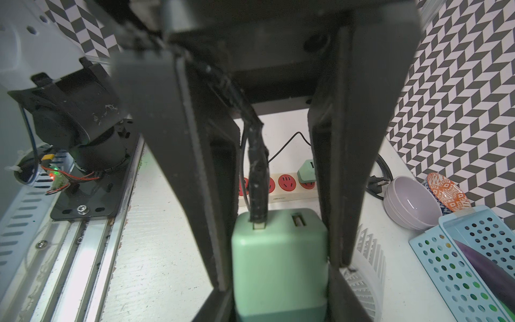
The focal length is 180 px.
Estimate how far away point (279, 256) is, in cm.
6.7
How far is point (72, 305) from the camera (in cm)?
21.0
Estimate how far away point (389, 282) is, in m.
0.327
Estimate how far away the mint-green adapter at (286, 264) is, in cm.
6.8
